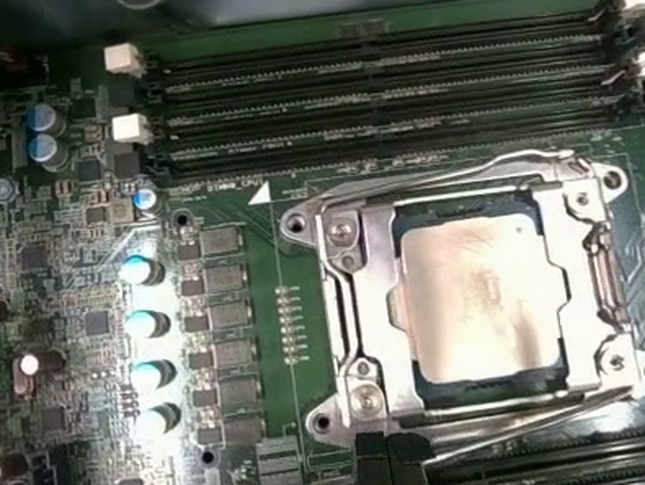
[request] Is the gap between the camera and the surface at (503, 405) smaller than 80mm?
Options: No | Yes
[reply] No
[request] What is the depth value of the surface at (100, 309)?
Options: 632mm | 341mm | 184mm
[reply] 184mm
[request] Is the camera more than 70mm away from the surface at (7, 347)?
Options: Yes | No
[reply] Yes
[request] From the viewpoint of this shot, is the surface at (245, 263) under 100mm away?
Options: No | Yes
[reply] No
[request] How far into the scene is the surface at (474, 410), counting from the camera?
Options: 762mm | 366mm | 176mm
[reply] 176mm
